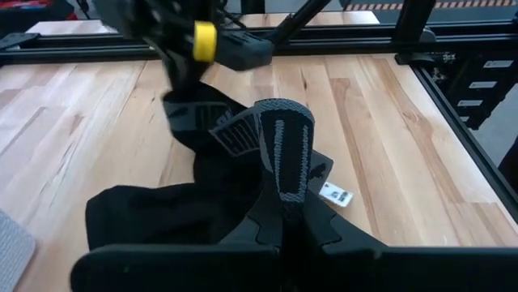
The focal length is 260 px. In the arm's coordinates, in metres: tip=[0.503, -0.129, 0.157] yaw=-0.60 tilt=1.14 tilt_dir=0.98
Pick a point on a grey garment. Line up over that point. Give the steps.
Grey garment: at (17, 240)
Going straight down, the gripper lands at: (285, 194)
Gap right in the image: about -0.224 m
Gap up in the image: about 0.039 m, ignoring height (the point only appears below the landing spot because of the viewpoint)
Image right, in the arm's axes = (cos(yaw), sin(yaw)) = (cos(-0.60), sin(-0.60)) = (0.825, -0.565)
Image up, in the arm's axes = (-sin(yaw), cos(yaw)) = (0.565, 0.825)
Move = gap right * image right + gap up * image up = -0.224 * (0.825, -0.565) + 0.039 * (0.565, 0.825) = (-0.163, 0.159) m
New position = tip + move = (0.503, -0.129) + (-0.163, 0.159) = (0.340, 0.030) m
Length of the move = sqrt((-0.163)^2 + 0.159^2) = 0.228 m
Already lined up (within 0.02 m)? 0.228 >= 0.02, so no
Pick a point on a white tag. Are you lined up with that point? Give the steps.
White tag: at (333, 194)
Going straight down, the gripper lands at: (285, 194)
Gap right in the image: about 0.064 m
Gap up in the image: about 0.100 m
Image right, in the arm's axes = (cos(yaw), sin(yaw)) = (cos(-0.60), sin(-0.60)) = (0.825, -0.565)
Image up, in the arm's axes = (-sin(yaw), cos(yaw)) = (0.565, 0.825)
Move = gap right * image right + gap up * image up = 0.064 * (0.825, -0.565) + 0.100 * (0.565, 0.825) = (0.109, 0.046) m
New position = tip + move = (0.503, -0.129) + (0.109, 0.046) = (0.612, -0.083) m
Length of the move = sqrt(0.109^2 + 0.046^2) = 0.118 m
Lined up (within 0.02 m)? 0.118 >= 0.02, so no
